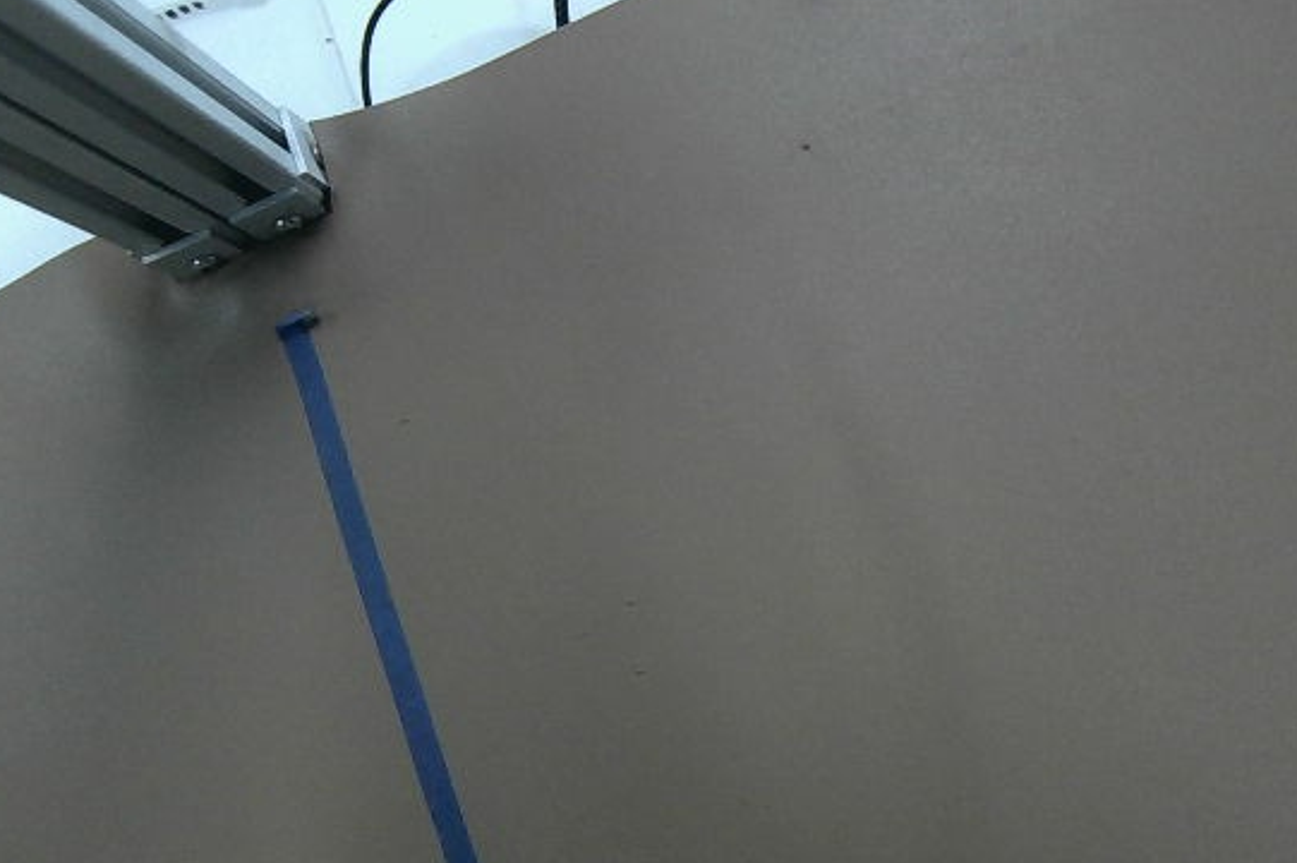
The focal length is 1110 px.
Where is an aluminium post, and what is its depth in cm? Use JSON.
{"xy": [149, 166], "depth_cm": 32.8}
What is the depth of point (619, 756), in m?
0.340
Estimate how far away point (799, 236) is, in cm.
36.0
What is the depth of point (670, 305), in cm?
36.4
